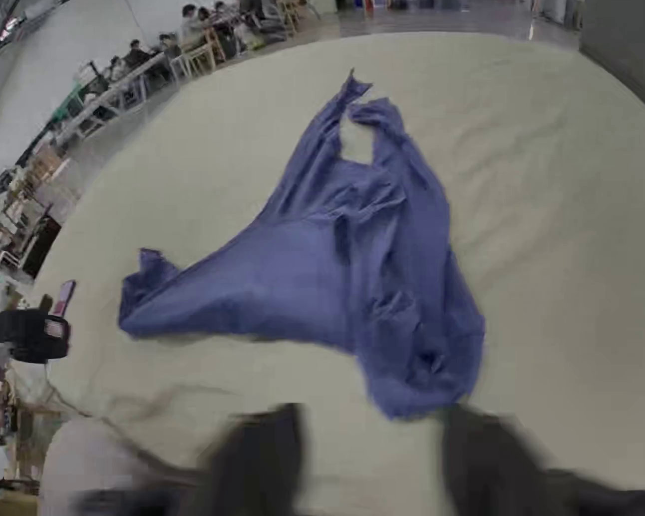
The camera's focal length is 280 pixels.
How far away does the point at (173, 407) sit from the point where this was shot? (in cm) Maybe 28.3 centimetres.
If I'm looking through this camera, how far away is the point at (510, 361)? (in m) Its depth is about 0.210 metres.
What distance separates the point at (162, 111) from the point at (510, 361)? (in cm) About 145.2 centimetres apart.
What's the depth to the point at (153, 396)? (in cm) 29.8 centimetres.
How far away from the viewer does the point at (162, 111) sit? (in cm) Looks like 106.1 centimetres.
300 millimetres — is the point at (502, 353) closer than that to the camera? yes
